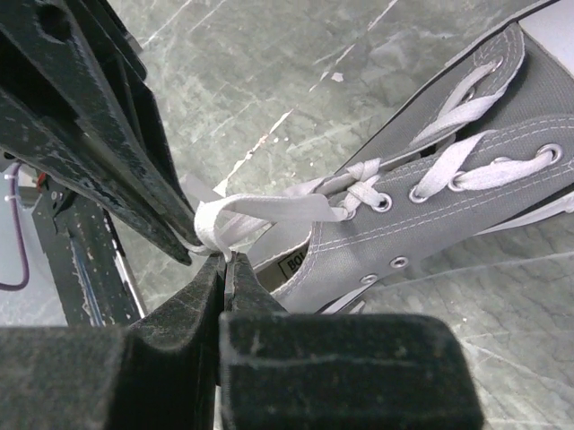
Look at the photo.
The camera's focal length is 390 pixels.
How far must I translate sideways so my jaws align with the shoe near 491,157 (meters)?
Answer:
0.105 m to the right.
What forward distance along the gripper's pointing direction separates the fingertips from the shoe near 491,157 (meters)?
Answer:
About 0.036 m.
